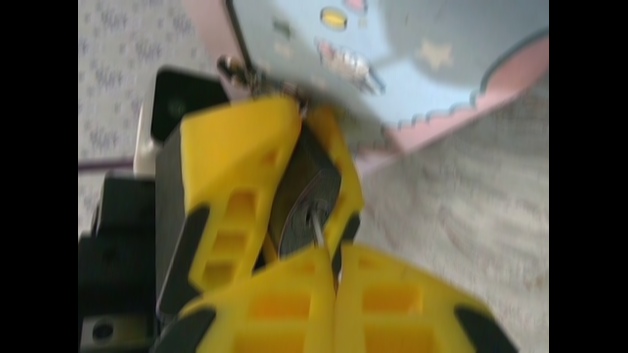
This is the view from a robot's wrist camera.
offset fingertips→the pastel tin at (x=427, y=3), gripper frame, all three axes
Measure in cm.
Right: 1.5 centimeters, then up: 6.2 centimeters, then back: 0.4 centimeters.
